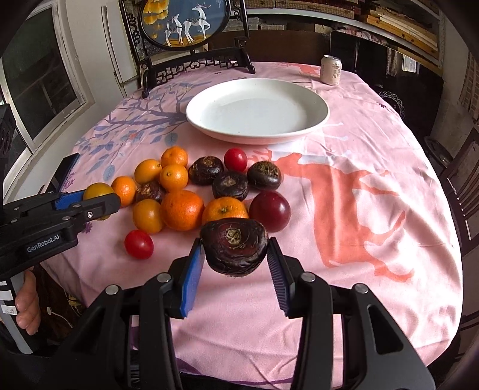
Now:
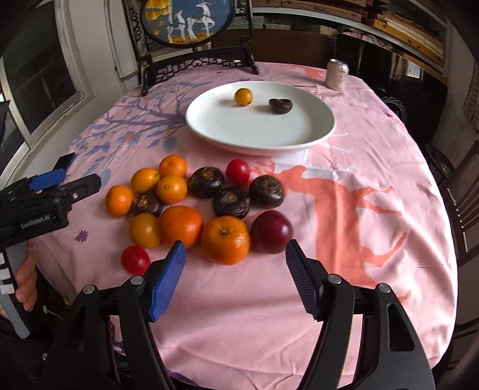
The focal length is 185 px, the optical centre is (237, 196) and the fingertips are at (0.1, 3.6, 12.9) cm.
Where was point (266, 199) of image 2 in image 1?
[264, 182]
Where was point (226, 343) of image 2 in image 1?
[227, 322]
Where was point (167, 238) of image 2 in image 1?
[169, 220]
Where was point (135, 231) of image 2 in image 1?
[138, 216]
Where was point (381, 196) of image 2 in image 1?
[377, 179]
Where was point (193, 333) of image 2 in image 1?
[194, 312]
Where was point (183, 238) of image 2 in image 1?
[184, 218]
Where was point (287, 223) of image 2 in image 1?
[285, 203]
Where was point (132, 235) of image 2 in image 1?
[135, 220]
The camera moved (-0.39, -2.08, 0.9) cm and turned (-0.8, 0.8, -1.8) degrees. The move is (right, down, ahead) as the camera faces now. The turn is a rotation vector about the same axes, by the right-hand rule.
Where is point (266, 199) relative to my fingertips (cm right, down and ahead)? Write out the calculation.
Same point in image 1: (264, 182)
Lens distortion: small
Without the rotation = (264, 182) rotated by (0.8, -0.8, 1.8) degrees = (262, 180)
Shift in y = 180 − 199 = -19 px
Pixels from centre = 180 − 196 = -16 px
Depth = (focal length × move down − pixels from centre × move ahead) / shift = (185 × (-2.08) − (-16) × 0.9) / (-19) = (-384.8 − (-14.4)) / (-19) = -370.4 / (-19) = 19.5 cm
Right of the camera = (x − centre x) × depth / focal length = (266 − 237) × 19.5 / 185 = 3.1 cm
Down from the camera = (y − centre y) × depth / focal length = (199 − 196) × 19.5 / 185 = 0.3 cm
From the fingertips = (right, down, depth) − fingertips = (3.1, 0.3, 19.5) − (0.1, 3.6, 12.9) = (3.0, -3.3, 6.6) cm
If I closed now, would that point be between the fingertips? no
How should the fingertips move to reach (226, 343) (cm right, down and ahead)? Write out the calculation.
Same point in image 1: (227, 322)
Lens distortion: too large to triangulate
Estimated depth ≈ 11.5 cm
Right of the camera ≈ -0.8 cm
Down from the camera ≈ 11.9 cm
From the fingertips = (right, down, depth) − fingertips = (-0.8, 11.9, 11.5) − (0.1, 3.6, 12.9) = (-0.9, 8.3, -1.4) cm
If I closed now, would that point be between the fingertips? no
